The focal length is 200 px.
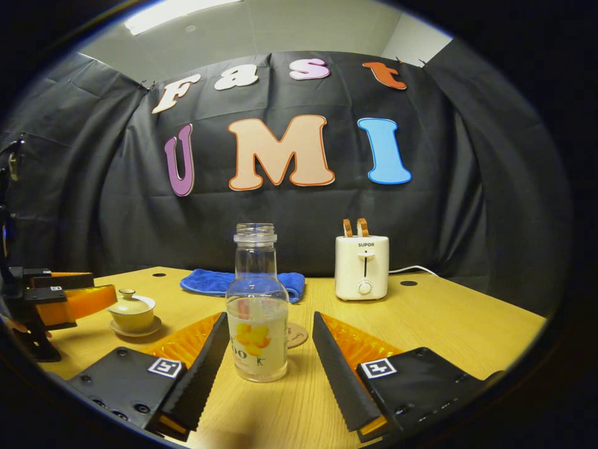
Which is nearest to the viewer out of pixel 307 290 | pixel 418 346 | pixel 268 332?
pixel 268 332

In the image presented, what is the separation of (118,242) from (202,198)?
0.647 metres

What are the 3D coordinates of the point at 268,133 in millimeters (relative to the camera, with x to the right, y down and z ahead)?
(-96, -361, 627)

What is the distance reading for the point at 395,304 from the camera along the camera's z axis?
1.204 feet

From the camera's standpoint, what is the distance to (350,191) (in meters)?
0.599

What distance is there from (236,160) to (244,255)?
1.941 feet

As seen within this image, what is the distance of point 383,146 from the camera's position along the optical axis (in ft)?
1.904

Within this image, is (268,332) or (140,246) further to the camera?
(140,246)

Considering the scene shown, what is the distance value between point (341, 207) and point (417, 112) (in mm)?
557

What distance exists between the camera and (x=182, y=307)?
1.108 feet

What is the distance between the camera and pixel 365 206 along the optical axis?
23.44 inches

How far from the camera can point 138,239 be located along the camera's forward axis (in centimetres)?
72.1

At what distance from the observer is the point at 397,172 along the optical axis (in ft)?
1.892

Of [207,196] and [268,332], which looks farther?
[207,196]

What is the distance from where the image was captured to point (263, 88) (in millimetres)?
637

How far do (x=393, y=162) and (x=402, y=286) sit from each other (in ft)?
1.412

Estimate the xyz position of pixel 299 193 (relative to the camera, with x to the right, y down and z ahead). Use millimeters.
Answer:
(2, -111, 619)

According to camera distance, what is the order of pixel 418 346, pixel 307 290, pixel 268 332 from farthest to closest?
pixel 307 290 → pixel 418 346 → pixel 268 332

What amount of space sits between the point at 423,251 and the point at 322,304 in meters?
0.416

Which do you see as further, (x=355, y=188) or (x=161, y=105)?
(x=161, y=105)

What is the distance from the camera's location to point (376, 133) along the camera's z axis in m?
0.582

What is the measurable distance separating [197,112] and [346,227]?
82.6 cm

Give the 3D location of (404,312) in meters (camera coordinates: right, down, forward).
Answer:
(0.213, 0.190, 0.318)
